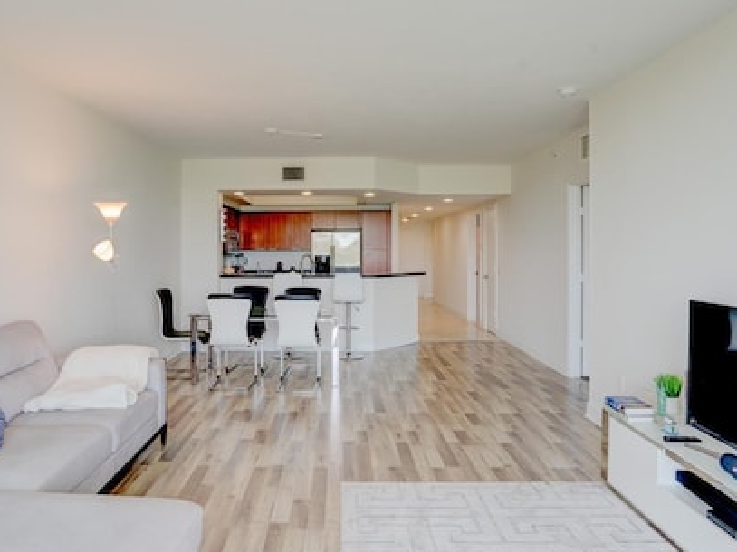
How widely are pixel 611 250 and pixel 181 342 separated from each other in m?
5.31

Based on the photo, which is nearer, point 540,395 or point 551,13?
point 551,13

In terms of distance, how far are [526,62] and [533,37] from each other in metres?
0.44

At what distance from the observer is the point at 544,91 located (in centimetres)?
435

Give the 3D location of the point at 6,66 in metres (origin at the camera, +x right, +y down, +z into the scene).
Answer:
(-2.44, -1.41, 3.30)

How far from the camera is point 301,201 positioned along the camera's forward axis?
9349mm

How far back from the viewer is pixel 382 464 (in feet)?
11.8

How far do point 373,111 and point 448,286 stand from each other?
8.60 metres

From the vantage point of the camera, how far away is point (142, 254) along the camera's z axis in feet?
18.8

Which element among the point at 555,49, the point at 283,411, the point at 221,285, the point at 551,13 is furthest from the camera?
the point at 221,285

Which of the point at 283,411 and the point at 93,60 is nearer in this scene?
the point at 93,60

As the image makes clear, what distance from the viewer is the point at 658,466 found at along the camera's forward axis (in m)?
2.83

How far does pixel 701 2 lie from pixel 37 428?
4086 millimetres

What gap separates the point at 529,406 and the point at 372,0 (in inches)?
148

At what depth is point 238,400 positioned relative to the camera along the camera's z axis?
16.3ft

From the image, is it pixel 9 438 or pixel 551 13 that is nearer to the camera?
pixel 9 438

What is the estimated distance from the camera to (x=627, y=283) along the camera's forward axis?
4083mm

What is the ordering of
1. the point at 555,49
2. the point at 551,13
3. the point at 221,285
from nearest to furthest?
the point at 551,13 < the point at 555,49 < the point at 221,285

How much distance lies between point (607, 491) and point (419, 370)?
3.28 m

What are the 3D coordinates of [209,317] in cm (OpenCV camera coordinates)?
(-179, 46, 577)

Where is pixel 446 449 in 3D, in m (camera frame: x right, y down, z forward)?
(0.53, 1.23, 3.89)

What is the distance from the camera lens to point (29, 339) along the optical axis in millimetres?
3200

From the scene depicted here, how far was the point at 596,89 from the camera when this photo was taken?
4.32 metres
